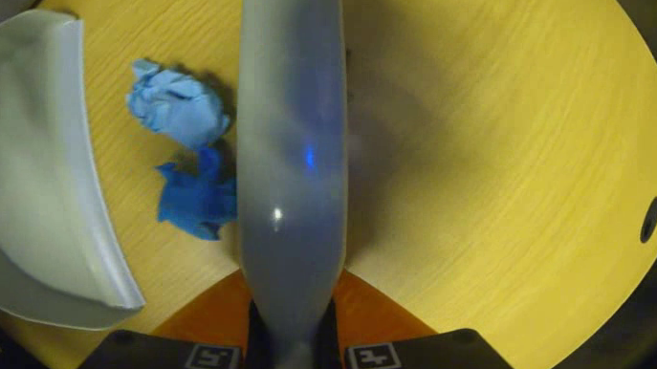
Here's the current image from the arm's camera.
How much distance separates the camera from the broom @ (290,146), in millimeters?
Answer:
87 millimeters, roughly.
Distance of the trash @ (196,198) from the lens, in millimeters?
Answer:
Depth: 117 millimeters.
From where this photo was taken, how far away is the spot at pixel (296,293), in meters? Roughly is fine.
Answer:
It's about 0.10 meters away.
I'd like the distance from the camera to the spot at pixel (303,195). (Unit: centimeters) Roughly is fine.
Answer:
Around 9 centimeters.
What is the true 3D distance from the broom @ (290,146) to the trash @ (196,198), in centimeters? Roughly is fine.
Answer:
roughly 6 centimeters
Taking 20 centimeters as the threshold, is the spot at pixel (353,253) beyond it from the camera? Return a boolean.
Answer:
false
